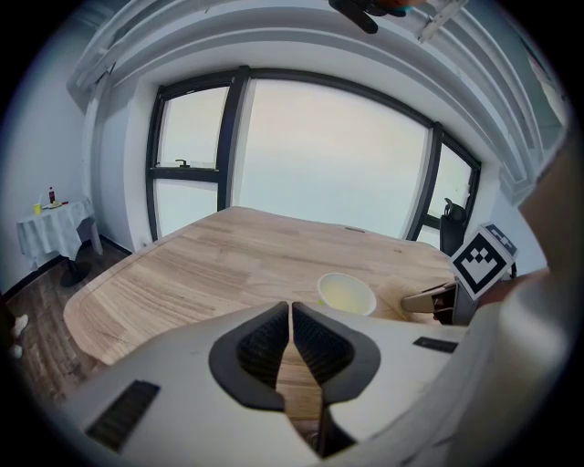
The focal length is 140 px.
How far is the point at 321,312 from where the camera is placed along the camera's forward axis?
0.086 m

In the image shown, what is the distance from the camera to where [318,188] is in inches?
38.08

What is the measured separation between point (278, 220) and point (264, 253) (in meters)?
0.296

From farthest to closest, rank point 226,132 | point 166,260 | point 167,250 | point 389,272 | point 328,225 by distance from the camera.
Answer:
point 226,132, point 328,225, point 389,272, point 167,250, point 166,260

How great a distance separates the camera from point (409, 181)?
0.889m

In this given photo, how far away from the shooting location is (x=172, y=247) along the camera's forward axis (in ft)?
0.889

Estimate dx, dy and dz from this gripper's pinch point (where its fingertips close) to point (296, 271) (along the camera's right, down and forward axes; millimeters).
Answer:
(6, 39, 184)

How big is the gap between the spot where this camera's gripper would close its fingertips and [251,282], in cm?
15.6

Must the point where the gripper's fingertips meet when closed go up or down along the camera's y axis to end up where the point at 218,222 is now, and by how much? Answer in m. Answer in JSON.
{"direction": "up", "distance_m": 0.081}

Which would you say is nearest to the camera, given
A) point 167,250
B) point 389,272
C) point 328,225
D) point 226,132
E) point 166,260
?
point 166,260

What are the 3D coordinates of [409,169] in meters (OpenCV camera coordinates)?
(0.972, -0.492, 0.856)

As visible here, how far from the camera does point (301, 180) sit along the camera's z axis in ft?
3.139

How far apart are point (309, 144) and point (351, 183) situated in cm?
41.5

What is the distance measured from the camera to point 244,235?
0.408 meters

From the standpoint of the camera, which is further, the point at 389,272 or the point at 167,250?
the point at 389,272

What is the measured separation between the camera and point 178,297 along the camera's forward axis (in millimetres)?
164

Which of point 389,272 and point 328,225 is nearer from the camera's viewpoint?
point 389,272

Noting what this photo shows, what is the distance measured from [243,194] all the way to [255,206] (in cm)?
13.8

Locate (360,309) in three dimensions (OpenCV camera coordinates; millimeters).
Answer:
(87, 99, 144)

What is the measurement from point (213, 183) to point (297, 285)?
104.0cm

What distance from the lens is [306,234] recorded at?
1.664ft

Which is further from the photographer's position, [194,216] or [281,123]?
[194,216]

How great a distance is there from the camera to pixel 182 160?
0.931 m

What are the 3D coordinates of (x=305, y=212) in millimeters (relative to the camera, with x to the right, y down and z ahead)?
(118, -133, 1033)

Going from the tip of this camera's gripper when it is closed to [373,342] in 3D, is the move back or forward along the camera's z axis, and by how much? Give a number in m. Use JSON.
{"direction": "back", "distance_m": 0.062}

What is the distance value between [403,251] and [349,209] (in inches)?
21.82

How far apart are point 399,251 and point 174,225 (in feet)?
5.646
